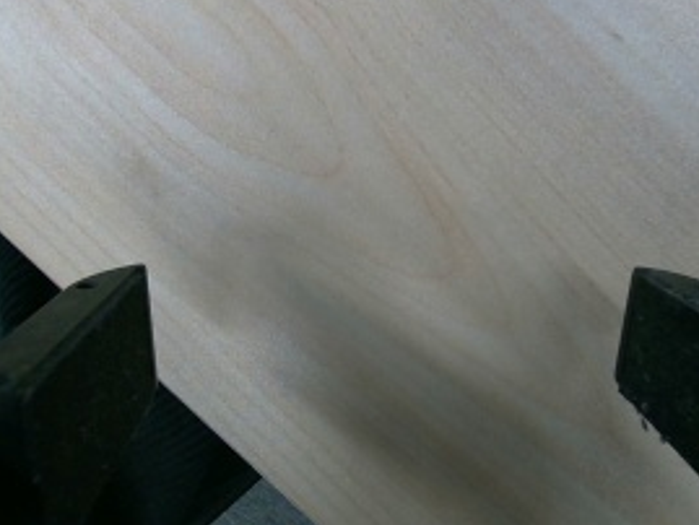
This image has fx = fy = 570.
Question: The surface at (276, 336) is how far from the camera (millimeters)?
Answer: 126 mm or so.

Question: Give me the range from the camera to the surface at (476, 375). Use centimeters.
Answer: It's roughly 12.3 cm from the lens.

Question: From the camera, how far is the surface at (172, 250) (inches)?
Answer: Somewhere near 4.9 in.

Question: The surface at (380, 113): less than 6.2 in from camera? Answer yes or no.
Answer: yes

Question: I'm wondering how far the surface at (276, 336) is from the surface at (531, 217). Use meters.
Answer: Straight line: 0.060 m.

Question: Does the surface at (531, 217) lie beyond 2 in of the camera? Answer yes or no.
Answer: yes

